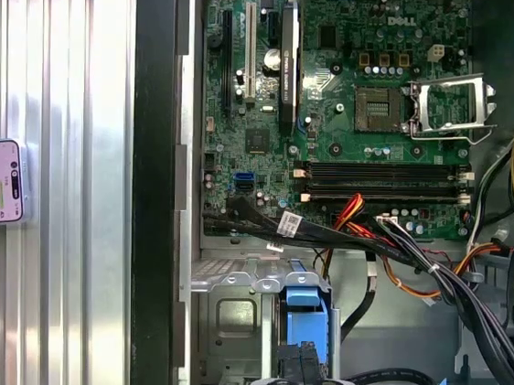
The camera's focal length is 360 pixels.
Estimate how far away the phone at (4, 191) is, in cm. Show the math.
Physical span ~ 7.7 cm
Edge pixels: (4, 139), (4, 223)
Apparent span = 223 - 139 = 84 px
Distance from the camera = focal length * physical span / apparent span = 360 * 7.7 / 84 = 33.0 cm
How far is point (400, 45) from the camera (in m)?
0.333
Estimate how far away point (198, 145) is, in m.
0.314
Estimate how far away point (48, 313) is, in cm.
33.8
